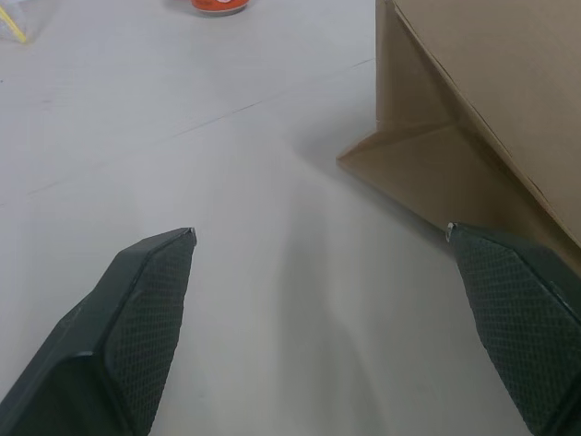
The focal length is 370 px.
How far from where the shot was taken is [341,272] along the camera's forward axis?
16.7 cm

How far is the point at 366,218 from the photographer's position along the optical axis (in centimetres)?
18.8

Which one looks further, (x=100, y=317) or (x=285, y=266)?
(x=285, y=266)

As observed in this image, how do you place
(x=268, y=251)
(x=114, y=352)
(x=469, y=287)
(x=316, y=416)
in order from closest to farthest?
(x=114, y=352) < (x=469, y=287) < (x=316, y=416) < (x=268, y=251)

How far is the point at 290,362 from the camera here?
0.461 ft

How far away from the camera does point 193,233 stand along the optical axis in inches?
3.99

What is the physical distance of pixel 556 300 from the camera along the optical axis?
6.1cm

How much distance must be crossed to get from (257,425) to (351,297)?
0.063 metres

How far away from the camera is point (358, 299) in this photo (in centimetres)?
15.7

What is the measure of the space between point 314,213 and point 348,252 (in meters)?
0.030

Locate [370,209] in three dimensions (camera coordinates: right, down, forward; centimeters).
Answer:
(4.2, -0.4, 19.1)

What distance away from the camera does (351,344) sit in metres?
0.144

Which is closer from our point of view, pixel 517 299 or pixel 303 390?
pixel 517 299

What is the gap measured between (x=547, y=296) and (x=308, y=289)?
0.108m

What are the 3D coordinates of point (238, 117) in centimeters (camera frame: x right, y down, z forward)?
(-3.5, -6.7, 24.3)

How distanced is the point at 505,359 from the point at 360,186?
0.135 m

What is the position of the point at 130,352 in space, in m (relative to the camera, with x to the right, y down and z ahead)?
(-0.027, 0.023, 0.062)

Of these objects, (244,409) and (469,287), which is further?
(244,409)

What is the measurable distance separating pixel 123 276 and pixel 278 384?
3.48 inches

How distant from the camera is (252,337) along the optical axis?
14.8cm

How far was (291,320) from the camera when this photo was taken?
0.501ft

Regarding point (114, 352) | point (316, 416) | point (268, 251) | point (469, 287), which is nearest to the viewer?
point (114, 352)

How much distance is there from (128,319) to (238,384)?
8.6 cm
